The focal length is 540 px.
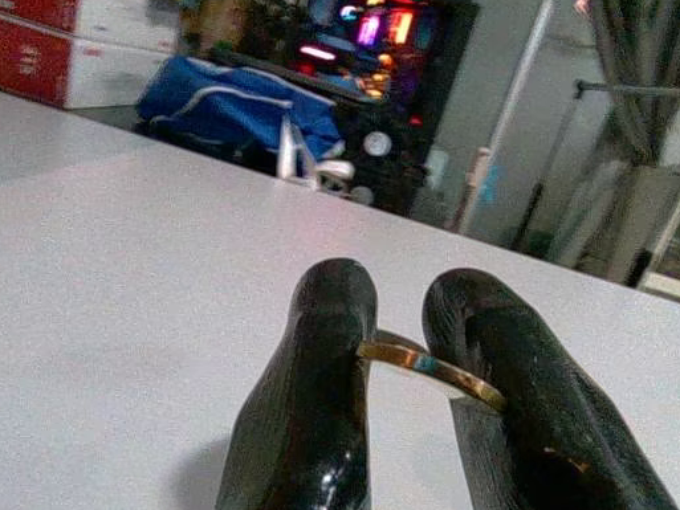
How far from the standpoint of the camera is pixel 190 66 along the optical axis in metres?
0.824

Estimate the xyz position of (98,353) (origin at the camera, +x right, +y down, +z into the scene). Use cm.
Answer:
(-12.1, 4.9, 27.3)

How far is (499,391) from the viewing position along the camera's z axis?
0.067m

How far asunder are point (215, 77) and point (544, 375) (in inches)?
33.10

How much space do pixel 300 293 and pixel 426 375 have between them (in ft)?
0.104

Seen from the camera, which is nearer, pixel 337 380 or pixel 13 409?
pixel 337 380

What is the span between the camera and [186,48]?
110.1 cm

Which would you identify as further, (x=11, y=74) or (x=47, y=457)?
(x=11, y=74)

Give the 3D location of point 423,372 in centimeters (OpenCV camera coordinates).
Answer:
(1.0, 1.4, 6.6)

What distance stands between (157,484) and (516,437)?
7.33 inches

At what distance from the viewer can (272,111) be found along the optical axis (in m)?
0.808

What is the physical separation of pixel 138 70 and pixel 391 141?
47.2 cm

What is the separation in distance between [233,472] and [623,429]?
0.154ft

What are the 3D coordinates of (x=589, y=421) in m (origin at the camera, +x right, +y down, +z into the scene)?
(0.029, 0.020, 0.062)

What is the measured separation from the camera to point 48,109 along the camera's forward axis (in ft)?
2.418

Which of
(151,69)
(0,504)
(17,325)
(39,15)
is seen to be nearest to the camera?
(0,504)

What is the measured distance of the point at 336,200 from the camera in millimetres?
734

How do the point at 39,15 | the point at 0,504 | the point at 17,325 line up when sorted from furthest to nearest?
the point at 39,15 > the point at 17,325 > the point at 0,504

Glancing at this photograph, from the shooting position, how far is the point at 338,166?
0.865 metres

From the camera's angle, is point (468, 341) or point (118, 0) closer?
point (468, 341)

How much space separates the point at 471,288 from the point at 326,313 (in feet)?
0.084

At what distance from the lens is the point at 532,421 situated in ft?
0.201

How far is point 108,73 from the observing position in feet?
2.835
